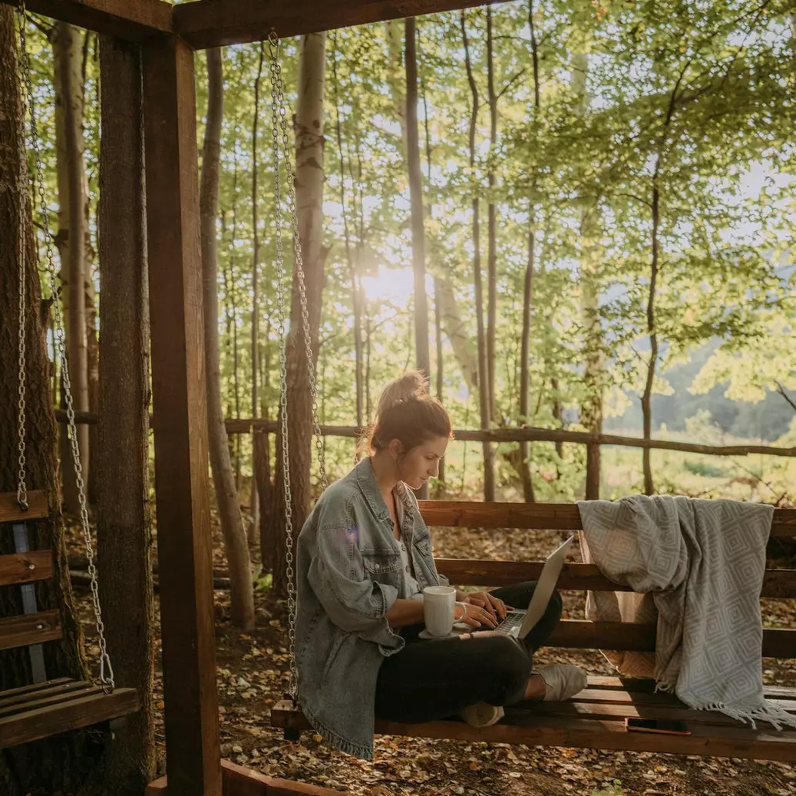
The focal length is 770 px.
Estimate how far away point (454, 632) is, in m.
2.762
